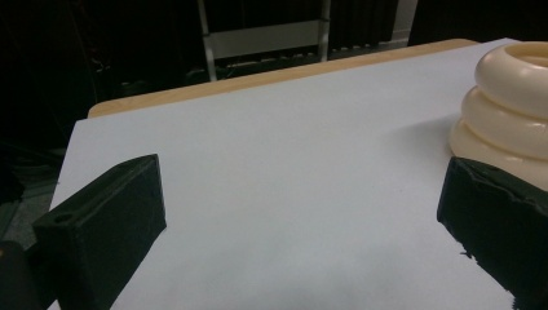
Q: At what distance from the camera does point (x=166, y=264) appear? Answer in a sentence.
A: Along the camera's viewing axis, point (x=166, y=264) is 19 centimeters out.
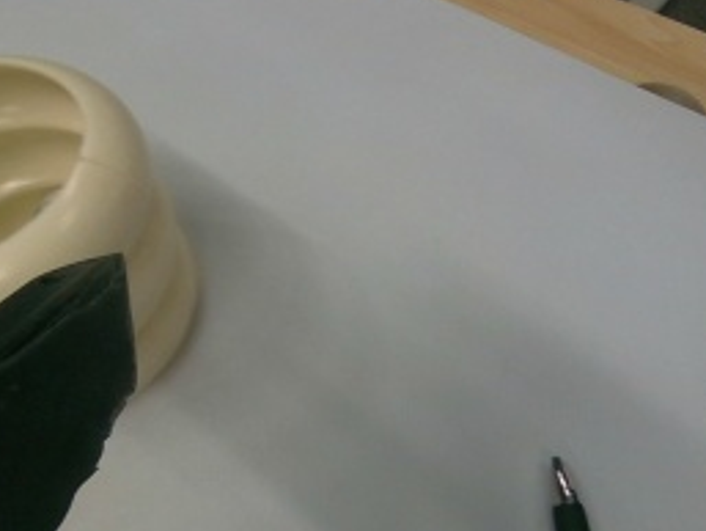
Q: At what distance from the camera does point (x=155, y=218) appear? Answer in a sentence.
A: Along the camera's viewing axis, point (x=155, y=218) is 19 centimeters out.
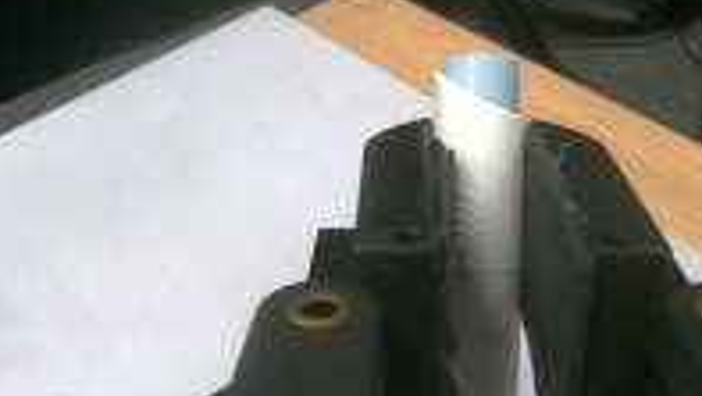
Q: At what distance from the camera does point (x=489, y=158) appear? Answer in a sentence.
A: Along the camera's viewing axis, point (x=489, y=158) is 9 centimeters out.
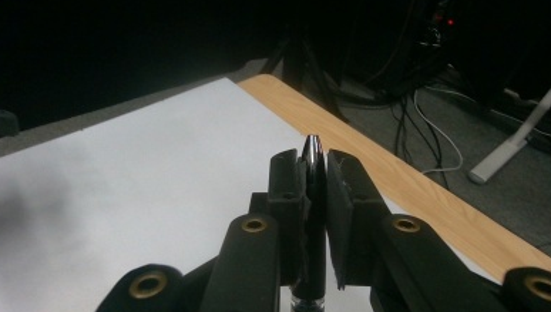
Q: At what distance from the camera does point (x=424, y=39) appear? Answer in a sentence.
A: Along the camera's viewing axis, point (x=424, y=39) is 157 centimeters out.
